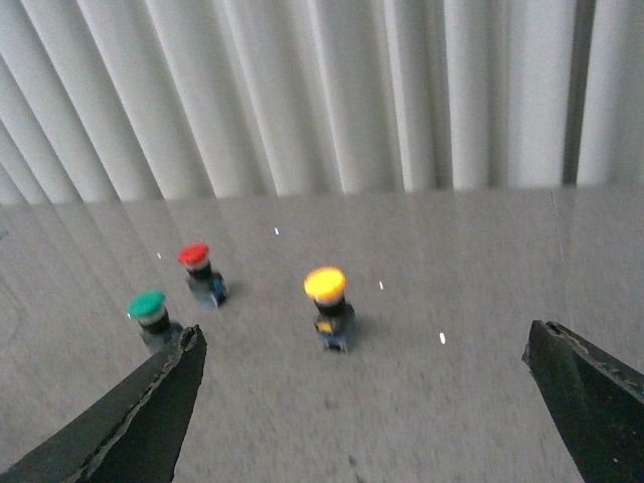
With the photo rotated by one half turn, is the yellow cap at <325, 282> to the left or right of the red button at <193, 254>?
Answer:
left
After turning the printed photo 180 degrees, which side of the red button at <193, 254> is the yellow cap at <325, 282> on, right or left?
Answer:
left
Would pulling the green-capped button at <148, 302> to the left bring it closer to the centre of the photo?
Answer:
no
